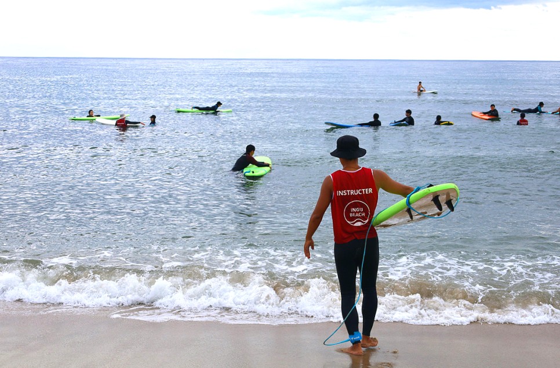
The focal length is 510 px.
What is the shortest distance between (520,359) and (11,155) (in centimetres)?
1871

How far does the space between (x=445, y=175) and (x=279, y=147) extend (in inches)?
316

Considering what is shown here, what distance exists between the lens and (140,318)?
19.7 ft

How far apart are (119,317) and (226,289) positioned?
4.93ft

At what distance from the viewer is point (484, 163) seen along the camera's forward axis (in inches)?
683

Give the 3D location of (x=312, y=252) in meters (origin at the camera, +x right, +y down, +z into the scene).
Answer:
(0.56, 1.19, 8.81)

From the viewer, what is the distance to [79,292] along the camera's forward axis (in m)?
6.91

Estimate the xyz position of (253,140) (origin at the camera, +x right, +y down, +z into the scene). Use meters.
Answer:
(-1.29, -2.06, 24.17)

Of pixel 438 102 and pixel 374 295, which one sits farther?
pixel 438 102

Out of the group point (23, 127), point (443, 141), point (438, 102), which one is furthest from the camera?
point (438, 102)

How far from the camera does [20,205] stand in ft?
39.4

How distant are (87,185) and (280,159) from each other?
7150 millimetres

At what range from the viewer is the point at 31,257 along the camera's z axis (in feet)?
28.2

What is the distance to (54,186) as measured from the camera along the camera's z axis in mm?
14039

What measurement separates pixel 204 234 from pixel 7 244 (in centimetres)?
358

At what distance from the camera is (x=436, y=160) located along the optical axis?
18.5 meters

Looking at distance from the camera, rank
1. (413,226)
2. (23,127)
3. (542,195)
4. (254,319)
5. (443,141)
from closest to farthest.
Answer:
(254,319) → (413,226) → (542,195) → (443,141) → (23,127)

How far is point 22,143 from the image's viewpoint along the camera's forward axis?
22.0 meters

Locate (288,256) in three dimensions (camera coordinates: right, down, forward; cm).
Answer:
(14, 124, 870)

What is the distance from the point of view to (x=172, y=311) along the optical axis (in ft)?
20.8

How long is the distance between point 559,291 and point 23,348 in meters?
6.75

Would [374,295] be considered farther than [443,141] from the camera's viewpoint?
No

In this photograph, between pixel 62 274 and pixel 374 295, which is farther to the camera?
pixel 62 274
